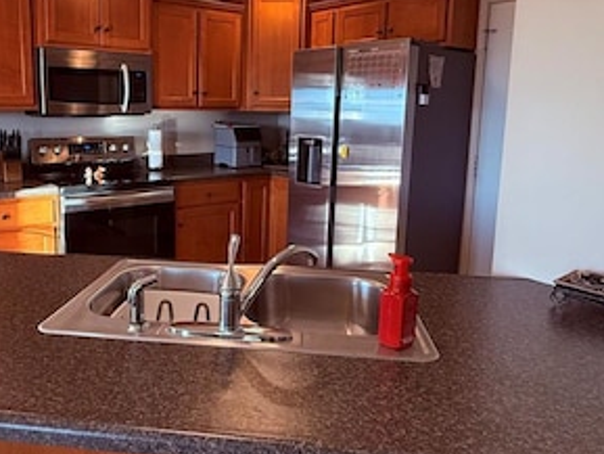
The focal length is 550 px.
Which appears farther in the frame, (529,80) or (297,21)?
(297,21)

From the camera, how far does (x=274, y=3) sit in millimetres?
4088

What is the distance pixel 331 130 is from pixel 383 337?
2378 millimetres

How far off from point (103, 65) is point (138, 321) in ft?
8.70

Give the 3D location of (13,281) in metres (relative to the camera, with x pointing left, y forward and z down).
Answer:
(0.76, 1.36, 0.14)

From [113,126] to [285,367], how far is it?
10.7 feet

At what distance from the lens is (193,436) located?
776 millimetres

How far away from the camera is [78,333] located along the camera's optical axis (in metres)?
1.05

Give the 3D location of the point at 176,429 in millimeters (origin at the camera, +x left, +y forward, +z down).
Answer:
(183, 780, 283)

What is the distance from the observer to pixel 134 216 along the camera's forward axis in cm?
335

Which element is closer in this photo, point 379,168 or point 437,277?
point 437,277

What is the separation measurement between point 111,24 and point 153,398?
3.04 m

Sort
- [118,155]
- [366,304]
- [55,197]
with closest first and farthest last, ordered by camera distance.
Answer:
[366,304], [55,197], [118,155]

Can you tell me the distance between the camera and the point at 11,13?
2.92 m

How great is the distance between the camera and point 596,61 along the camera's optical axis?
1.41 m

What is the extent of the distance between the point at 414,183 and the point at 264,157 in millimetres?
1601

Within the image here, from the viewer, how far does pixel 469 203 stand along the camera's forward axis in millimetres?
3790

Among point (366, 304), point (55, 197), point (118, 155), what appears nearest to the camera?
point (366, 304)

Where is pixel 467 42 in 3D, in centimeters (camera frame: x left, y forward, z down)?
(-99, 351, -116)

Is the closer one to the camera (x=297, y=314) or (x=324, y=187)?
(x=297, y=314)

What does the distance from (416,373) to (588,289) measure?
1.90 ft

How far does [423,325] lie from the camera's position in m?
1.24

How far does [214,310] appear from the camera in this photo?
4.80ft
